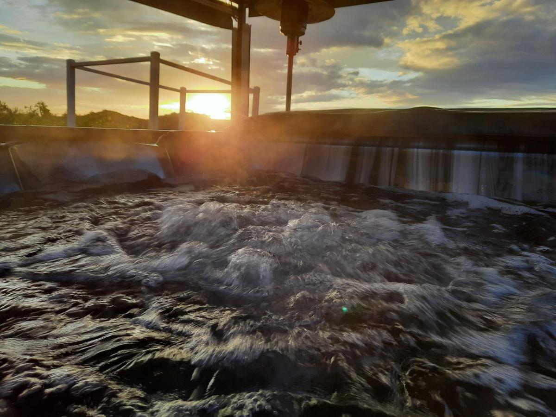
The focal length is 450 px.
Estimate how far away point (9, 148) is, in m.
2.171
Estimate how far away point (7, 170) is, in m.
2.164
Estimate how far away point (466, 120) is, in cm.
237.8
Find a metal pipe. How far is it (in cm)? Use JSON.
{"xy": [126, 78], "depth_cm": 396.1}
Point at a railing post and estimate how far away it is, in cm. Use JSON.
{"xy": [154, 91], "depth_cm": 383.0}
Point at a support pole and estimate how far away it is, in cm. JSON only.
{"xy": [240, 66], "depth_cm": 399.3}
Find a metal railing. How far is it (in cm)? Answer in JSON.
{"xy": [150, 83], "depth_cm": 381.0}
